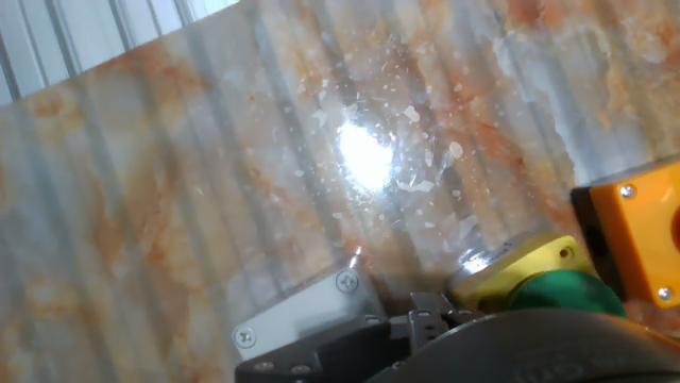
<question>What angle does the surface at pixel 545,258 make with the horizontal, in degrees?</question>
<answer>5 deg</answer>
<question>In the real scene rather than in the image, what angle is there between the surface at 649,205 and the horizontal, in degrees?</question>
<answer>4 deg</answer>
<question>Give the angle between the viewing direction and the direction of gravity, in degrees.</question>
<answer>5 deg</answer>
